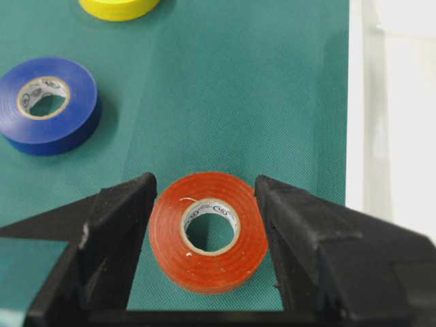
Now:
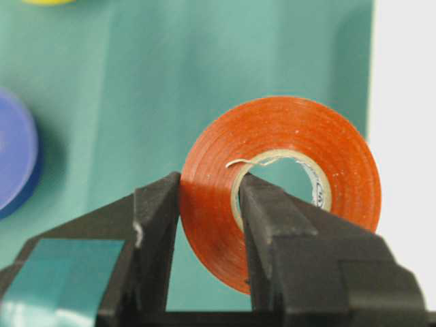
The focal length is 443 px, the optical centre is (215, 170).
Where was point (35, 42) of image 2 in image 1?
[105, 43]
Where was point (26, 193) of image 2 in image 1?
[87, 132]
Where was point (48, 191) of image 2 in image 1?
[102, 137]
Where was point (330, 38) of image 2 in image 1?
[324, 46]
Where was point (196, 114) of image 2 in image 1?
[219, 91]
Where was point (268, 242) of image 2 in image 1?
on the gripper
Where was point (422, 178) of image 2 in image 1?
[403, 143]
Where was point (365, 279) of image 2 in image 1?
on the gripper
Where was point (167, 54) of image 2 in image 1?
[200, 52]
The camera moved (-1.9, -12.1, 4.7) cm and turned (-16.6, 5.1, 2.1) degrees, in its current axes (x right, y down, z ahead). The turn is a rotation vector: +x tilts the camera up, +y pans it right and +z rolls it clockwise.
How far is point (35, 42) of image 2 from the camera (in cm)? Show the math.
Match in image 1: (105, 43)
Lens distortion: small
Without the rotation = (105, 43) rotated by (16.6, -5.1, -2.1) degrees = (35, -114)
Parallax in y = -114 − 42 = -156 px
Pixels from centre = -114 − 170 = -284 px
Depth = (focal length × move down − pixels from centre × move ahead) / parallax = (443 × (-12.1) − (-284) × 4.7) / (-156) = (-5360.3 − (-1334.8)) / (-156) = -4025.5 / (-156) = 25.8 cm
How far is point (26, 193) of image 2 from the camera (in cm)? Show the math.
Match in image 1: (87, 132)
Lens distortion: small
Without the rotation = (87, 132) rotated by (16.6, -5.1, -2.1) degrees = (28, -2)
Parallax in y = -2 − 193 = -195 px
Pixels from centre = -2 − 170 = -172 px
Depth = (focal length × move down − pixels from centre × move ahead) / parallax = (443 × (-12.1) − (-172) × 4.7) / (-195) = (-5360.3 − (-808.4)) / (-195) = -4551.9 / (-195) = 23.3 cm
